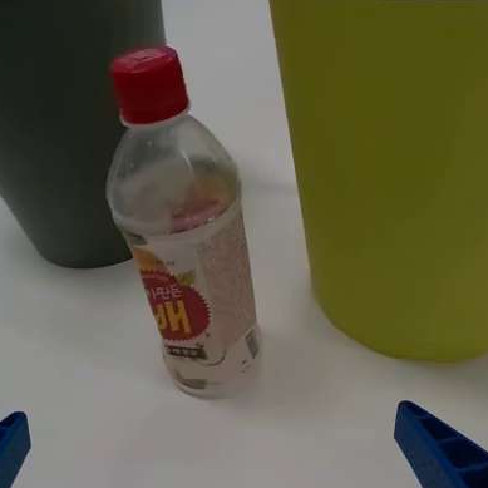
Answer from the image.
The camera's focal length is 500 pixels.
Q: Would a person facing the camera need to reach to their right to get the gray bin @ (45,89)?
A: yes
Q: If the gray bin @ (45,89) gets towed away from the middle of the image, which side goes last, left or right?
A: right
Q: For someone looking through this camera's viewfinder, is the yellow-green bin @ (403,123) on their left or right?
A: right
